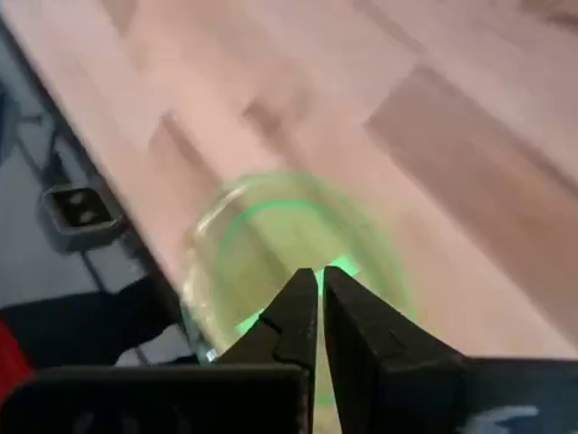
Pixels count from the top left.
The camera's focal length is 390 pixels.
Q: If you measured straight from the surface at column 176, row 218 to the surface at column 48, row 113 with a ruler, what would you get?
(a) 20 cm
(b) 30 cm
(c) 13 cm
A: a
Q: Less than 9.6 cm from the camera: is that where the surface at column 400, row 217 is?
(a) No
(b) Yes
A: a
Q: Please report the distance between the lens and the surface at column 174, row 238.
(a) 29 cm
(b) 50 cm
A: a
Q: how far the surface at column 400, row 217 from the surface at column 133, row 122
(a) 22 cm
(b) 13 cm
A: a
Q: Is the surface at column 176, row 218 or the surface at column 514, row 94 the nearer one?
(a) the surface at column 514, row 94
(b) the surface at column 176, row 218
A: a
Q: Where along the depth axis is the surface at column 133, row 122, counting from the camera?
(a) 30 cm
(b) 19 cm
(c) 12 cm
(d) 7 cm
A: a
